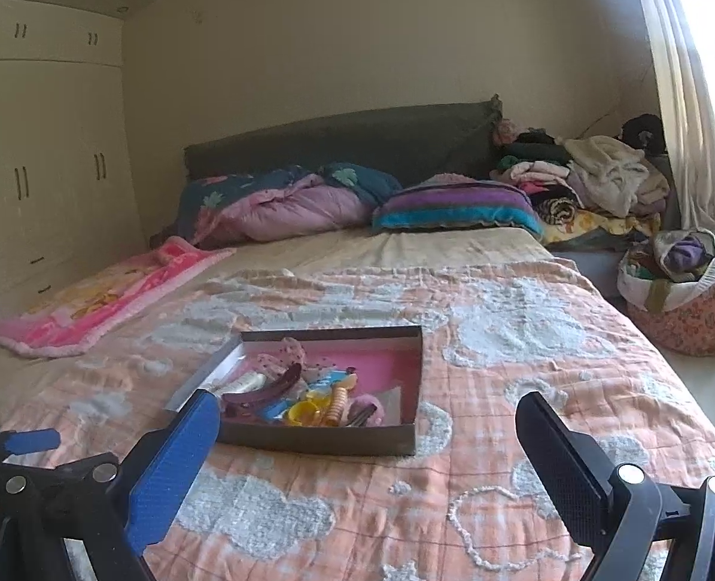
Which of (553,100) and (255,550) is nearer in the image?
(255,550)

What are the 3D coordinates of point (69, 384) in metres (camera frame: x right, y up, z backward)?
(-0.551, -0.177, -0.523)

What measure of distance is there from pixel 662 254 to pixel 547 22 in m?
1.766

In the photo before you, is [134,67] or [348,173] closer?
[348,173]

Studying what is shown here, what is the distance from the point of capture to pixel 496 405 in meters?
0.386

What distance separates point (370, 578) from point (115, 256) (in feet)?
10.155

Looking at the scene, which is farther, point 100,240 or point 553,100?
point 100,240

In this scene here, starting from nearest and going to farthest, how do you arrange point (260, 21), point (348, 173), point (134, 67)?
point (348, 173)
point (260, 21)
point (134, 67)

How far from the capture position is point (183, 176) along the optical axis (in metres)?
2.592

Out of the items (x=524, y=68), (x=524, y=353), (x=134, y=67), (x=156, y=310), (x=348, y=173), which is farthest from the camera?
(x=134, y=67)

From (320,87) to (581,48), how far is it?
6.028ft

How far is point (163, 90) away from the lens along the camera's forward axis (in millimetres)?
2399

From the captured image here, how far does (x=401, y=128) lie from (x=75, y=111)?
248.9 cm

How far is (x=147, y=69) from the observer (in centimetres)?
235.3

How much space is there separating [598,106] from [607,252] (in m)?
1.170

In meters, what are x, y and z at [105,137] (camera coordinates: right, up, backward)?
(-2.086, 1.262, -2.313)

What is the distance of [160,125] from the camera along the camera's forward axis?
2490 millimetres

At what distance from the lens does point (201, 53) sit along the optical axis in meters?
2.279

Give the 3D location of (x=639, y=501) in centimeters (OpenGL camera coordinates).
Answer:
(6.0, -4.5, -5.1)

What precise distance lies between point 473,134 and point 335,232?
1124 millimetres

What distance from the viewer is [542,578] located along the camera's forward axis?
0.605 feet

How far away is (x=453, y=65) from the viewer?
2027 millimetres

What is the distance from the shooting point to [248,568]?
0.231 metres
